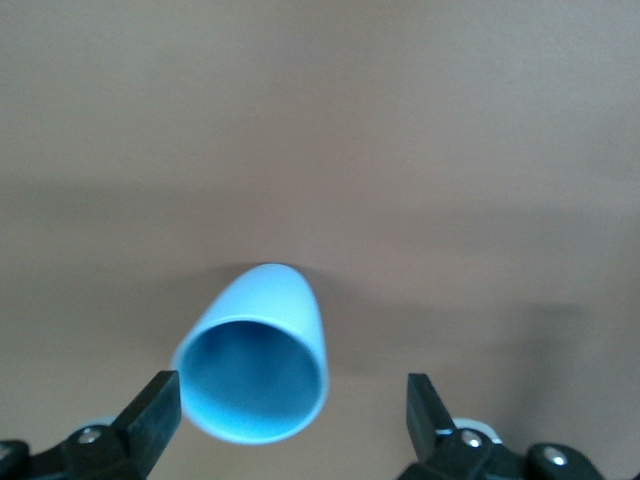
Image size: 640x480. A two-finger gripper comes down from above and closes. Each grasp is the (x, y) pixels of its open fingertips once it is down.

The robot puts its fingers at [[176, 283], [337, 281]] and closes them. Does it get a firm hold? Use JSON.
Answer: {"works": false, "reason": "slips"}

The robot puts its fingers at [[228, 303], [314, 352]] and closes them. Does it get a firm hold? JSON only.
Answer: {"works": false, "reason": "too_narrow"}

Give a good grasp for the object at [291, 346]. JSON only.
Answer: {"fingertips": [[183, 335], [333, 370]]}

